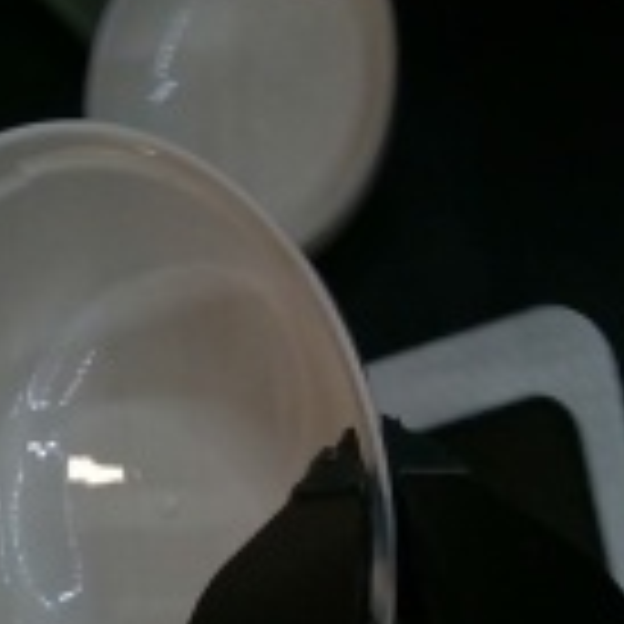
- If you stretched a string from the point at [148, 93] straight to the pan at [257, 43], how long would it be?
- Approx. 4.6 centimetres
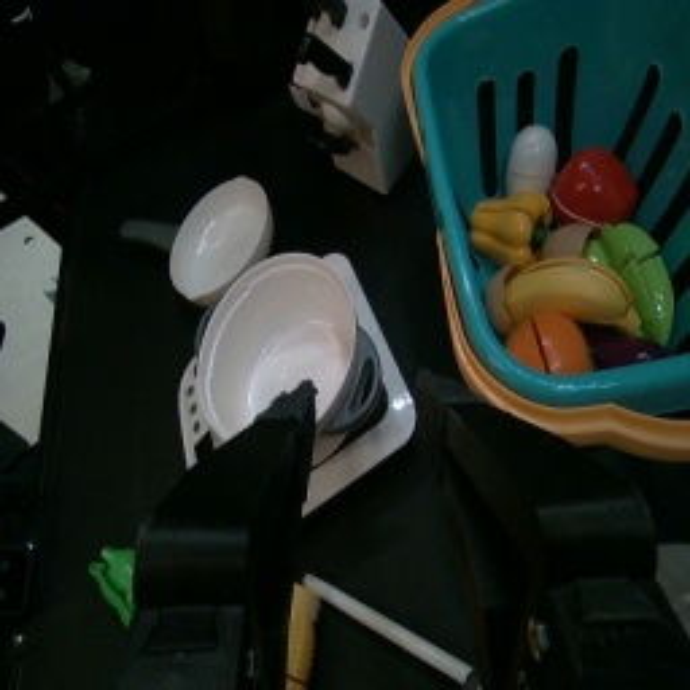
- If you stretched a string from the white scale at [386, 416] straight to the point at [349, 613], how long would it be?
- Approx. 10.7 centimetres
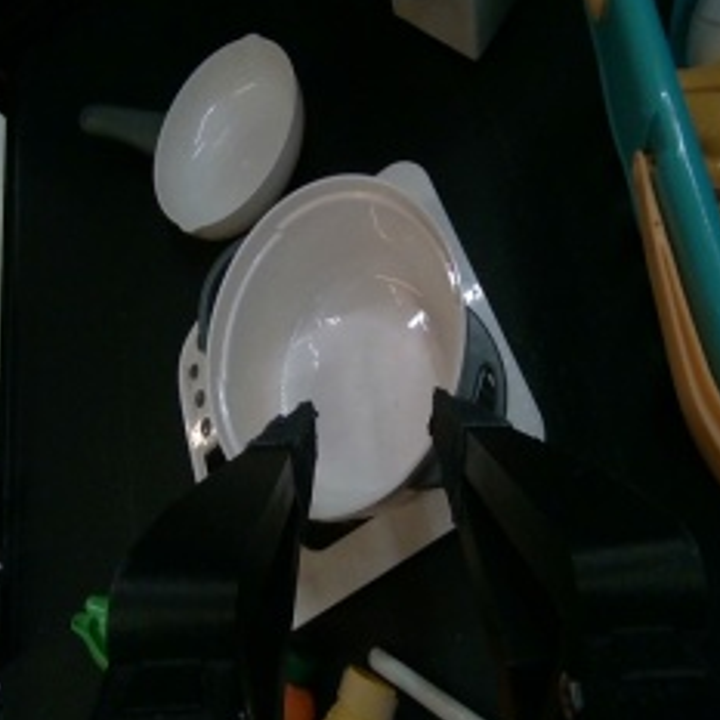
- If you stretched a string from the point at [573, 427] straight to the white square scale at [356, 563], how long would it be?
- Approx. 12.4 centimetres
